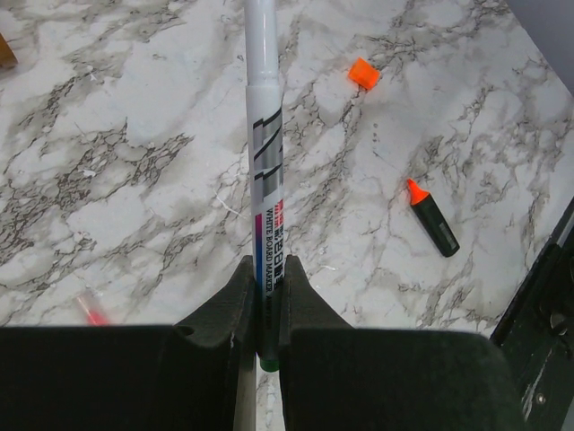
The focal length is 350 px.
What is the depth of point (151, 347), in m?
0.035
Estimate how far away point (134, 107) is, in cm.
30.8
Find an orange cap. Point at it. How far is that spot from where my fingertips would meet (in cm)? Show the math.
Where the fingertips would meet: pixel (273, 264), depth ≈ 14.9 cm
Orange cap: pixel (363, 74), depth ≈ 39.5 cm
Forward = object depth - fingertip depth = 39.5 - 14.9 = 24.6 cm
Right of the fingertips ≈ 9.0 cm
Down from the fingertips ≈ -18.3 cm
Total distance = sqrt(forward^2 + right^2 + down^2) = sqrt(24.6^2 + 9.0^2 + (-18.3)^2) = 32.0 cm
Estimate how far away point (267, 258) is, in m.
0.108
